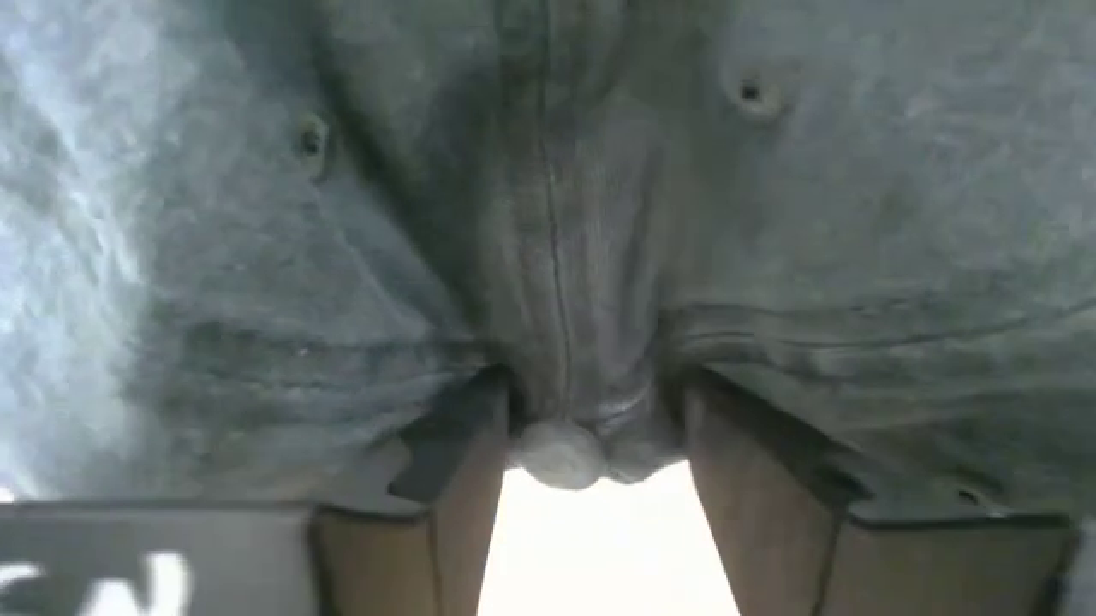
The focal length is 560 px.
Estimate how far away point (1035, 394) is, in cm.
10.7
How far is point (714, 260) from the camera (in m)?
0.11
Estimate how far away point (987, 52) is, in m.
0.09
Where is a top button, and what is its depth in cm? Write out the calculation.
Pixel: (557, 449)
Endpoints: (520, 434), (602, 475)
Apparent size = √((602 - 520)² + (475 - 434)²) = 92 px
True size ≈ 1.9 cm
Distance = focal length · true size / apparent size = 560 · 1.9 / 92 = 11.6 cm
